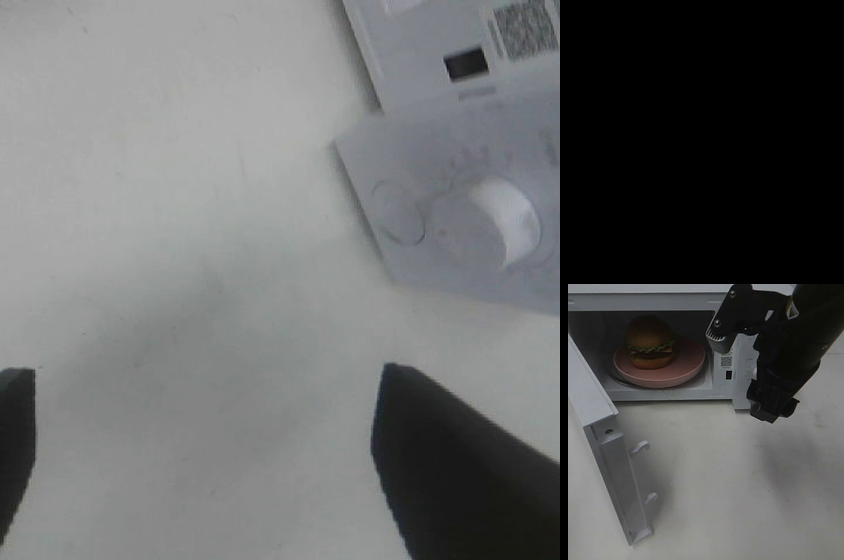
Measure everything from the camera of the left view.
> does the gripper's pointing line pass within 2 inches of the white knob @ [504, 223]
no
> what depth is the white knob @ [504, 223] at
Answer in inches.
I'd say 8.5 inches.
